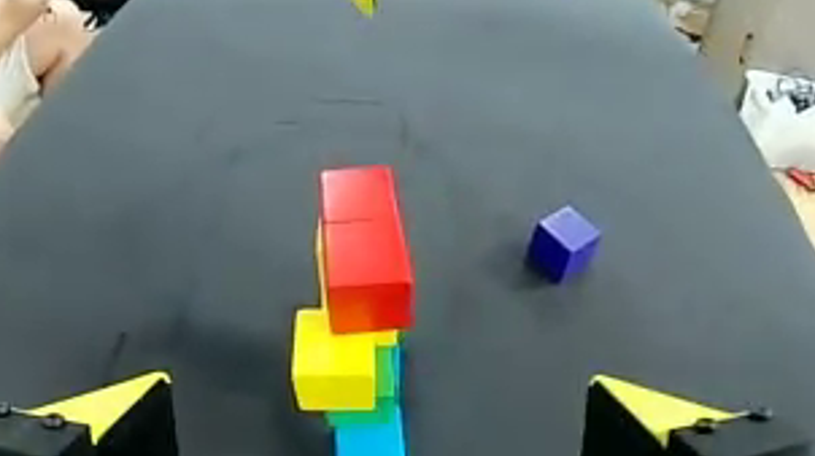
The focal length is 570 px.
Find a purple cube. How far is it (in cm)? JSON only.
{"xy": [562, 244], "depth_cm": 32.7}
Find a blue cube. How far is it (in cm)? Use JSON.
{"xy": [371, 449], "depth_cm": 23.1}
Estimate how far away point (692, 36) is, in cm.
236.4
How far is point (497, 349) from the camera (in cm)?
30.7
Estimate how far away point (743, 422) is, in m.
0.072
